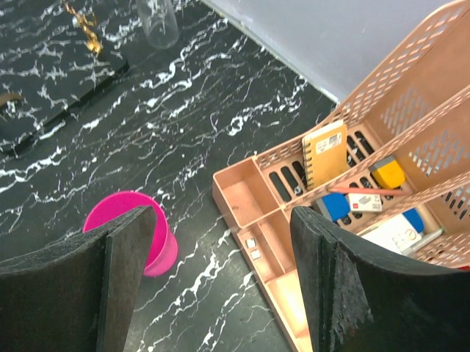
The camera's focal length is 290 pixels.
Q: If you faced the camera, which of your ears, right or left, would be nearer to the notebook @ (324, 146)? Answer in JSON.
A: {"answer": "left"}
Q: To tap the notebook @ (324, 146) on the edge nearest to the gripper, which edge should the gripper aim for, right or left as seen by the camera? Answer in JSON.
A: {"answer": "left"}
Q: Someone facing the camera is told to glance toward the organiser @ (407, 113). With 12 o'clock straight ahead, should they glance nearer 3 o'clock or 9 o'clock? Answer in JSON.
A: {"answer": "9 o'clock"}
